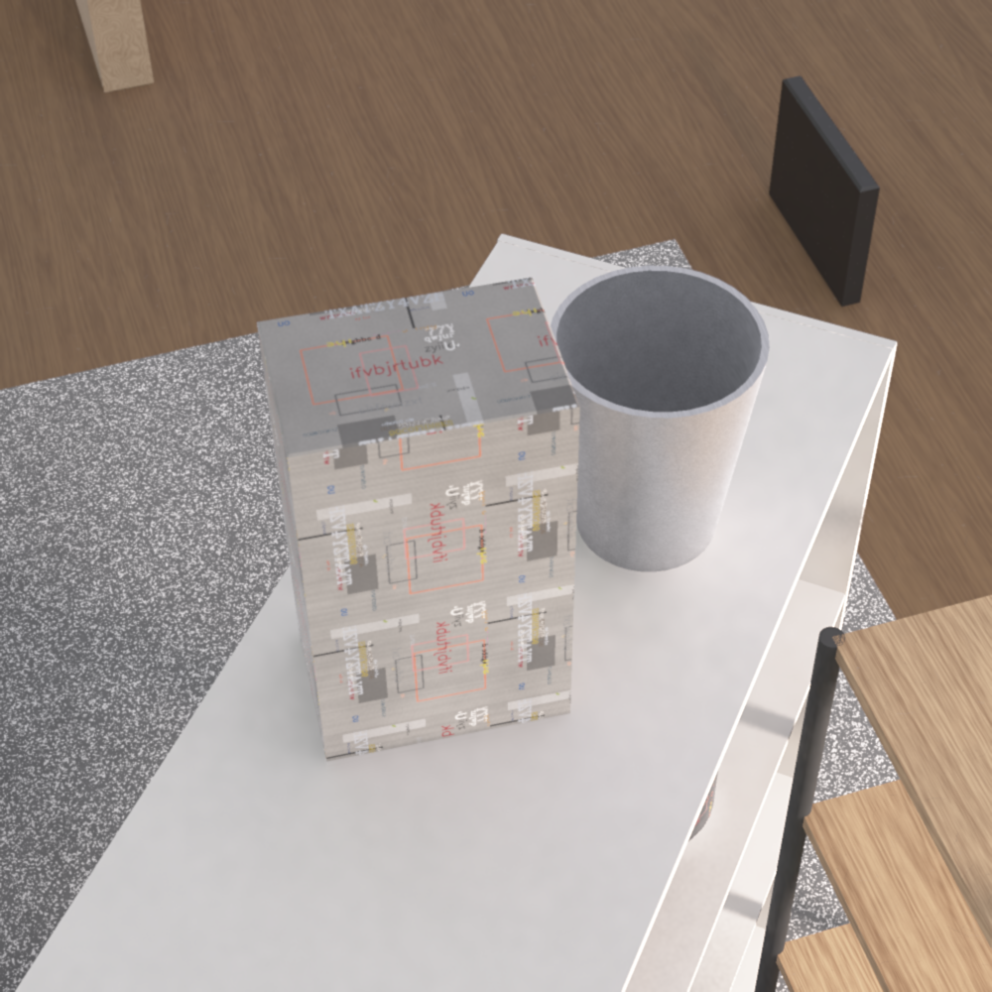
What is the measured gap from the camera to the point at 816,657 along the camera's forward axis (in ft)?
3.06

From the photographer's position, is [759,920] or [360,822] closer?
[360,822]

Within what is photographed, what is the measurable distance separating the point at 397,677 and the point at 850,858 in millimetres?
372

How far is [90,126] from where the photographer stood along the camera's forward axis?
3235mm

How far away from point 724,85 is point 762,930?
2215mm

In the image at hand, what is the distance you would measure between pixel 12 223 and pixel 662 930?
2.40 meters

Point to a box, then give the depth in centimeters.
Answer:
(428, 512), 66.8 centimeters

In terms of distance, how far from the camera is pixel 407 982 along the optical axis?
69.9cm

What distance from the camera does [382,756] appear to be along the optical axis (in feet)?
2.50

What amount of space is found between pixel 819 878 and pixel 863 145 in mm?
2050

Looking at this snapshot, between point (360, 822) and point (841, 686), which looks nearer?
point (360, 822)

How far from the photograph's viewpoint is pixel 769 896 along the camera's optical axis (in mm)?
1281

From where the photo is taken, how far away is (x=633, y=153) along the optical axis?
3175mm

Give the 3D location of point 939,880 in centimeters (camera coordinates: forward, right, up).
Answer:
(100.1, 22.4, -19.4)

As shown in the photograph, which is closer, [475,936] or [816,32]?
[475,936]

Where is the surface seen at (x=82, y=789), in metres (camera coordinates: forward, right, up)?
(1.397, -0.291, -0.207)

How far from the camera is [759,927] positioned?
4.307 feet

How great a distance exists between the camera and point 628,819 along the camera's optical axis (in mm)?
743
